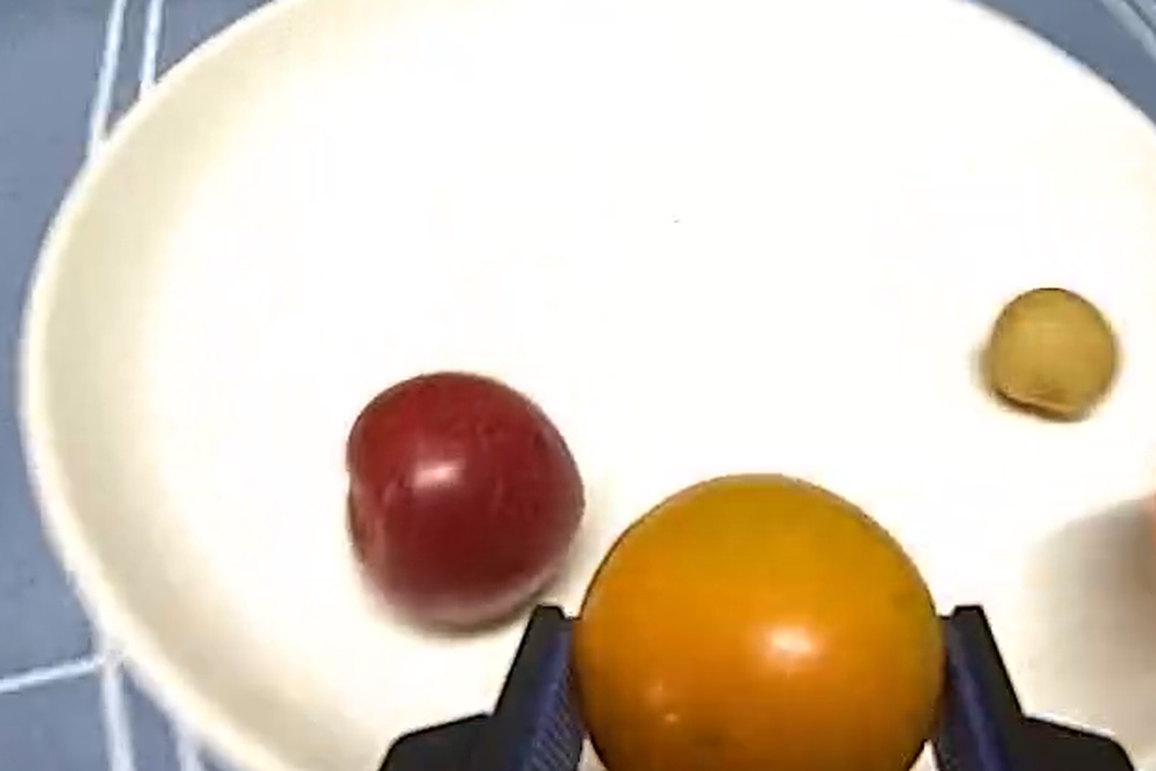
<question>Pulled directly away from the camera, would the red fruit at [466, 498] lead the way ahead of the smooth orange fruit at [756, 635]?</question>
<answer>yes</answer>
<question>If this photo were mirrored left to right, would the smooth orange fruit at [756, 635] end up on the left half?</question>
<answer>yes</answer>
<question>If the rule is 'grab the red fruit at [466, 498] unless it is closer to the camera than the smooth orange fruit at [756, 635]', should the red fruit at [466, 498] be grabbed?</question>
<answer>yes</answer>
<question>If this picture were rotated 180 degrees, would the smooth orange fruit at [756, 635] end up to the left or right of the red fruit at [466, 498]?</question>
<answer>left</answer>
